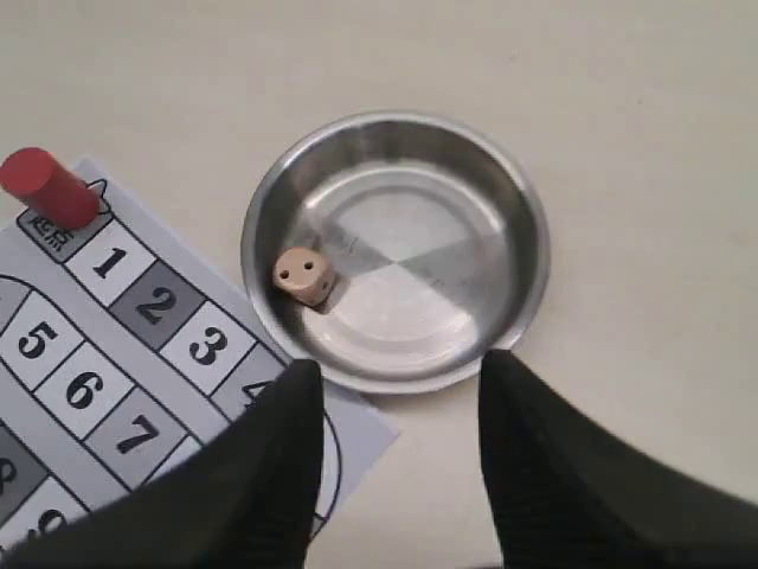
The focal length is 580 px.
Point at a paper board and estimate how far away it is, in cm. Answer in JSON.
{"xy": [107, 356], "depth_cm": 36.5}
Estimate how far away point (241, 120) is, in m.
0.43
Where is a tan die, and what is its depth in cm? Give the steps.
Pixel: (303, 274)
Endpoints: (280, 256), (331, 293)
Size in the image = √((331 - 280)² + (293 - 256)²) = 63 px
True size ≈ 4.0 cm
Distance = focal length × true size / size in the image = 580 × 4.0 / 63 = 36.8 cm
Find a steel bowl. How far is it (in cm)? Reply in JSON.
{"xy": [520, 296], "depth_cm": 34.5}
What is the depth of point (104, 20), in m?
0.47
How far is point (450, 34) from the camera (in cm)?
45.3
